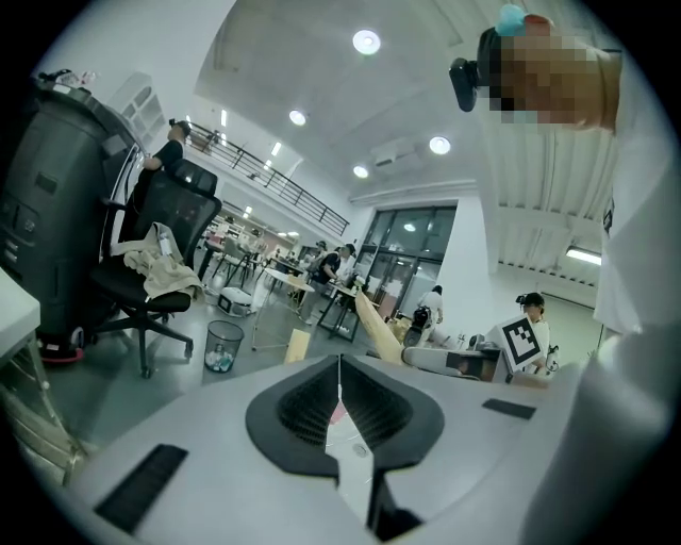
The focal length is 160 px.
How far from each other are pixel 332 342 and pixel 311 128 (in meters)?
6.325

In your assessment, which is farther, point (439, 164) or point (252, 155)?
point (252, 155)

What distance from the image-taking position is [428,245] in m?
4.713

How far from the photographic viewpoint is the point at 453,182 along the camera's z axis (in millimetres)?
3885

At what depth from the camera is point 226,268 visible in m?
3.079

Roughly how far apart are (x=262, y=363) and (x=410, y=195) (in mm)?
6357

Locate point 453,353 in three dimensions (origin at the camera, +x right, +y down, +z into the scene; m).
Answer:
(0.139, 0.096, 0.163)

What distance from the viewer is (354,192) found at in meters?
6.839

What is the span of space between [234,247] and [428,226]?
17.959ft

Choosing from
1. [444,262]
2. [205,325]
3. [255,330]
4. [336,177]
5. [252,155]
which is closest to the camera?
[205,325]

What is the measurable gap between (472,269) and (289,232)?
6.144 metres

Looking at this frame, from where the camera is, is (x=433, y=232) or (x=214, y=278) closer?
(x=214, y=278)

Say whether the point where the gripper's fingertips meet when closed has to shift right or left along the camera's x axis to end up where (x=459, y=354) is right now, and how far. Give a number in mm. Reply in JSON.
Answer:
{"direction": "right", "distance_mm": 136}

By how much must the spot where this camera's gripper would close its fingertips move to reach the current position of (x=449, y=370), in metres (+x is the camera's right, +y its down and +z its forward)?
(0.127, 0.065, 0.050)

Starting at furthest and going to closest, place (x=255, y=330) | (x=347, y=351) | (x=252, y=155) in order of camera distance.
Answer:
(x=252, y=155), (x=347, y=351), (x=255, y=330)

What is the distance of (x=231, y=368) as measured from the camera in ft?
2.912

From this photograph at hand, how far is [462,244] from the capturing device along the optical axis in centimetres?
358.0

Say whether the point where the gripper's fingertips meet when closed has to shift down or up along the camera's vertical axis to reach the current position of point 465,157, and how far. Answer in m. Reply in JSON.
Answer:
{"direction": "up", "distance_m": 3.332}

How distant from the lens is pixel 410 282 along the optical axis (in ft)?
15.764

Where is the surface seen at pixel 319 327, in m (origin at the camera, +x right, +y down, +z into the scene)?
(-0.368, 0.900, 2.728)

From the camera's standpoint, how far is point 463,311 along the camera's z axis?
3.089 m

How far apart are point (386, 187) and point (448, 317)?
511.3 cm

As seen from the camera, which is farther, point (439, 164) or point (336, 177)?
point (336, 177)

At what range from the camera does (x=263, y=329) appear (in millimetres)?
1687

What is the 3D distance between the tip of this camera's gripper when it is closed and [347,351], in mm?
2294

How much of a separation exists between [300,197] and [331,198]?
4.582ft

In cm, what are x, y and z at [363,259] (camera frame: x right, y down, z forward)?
(90.4, -67.5, 635.2)
